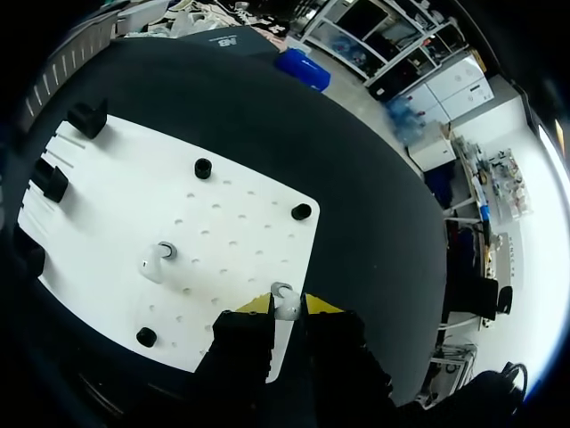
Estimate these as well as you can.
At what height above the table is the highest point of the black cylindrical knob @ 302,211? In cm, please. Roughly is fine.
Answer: 2 cm
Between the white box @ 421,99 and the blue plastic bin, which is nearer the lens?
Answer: The blue plastic bin
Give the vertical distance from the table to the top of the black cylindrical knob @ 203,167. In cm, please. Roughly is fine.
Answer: 2 cm
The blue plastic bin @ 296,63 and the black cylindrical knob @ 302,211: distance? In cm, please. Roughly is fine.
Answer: 110 cm
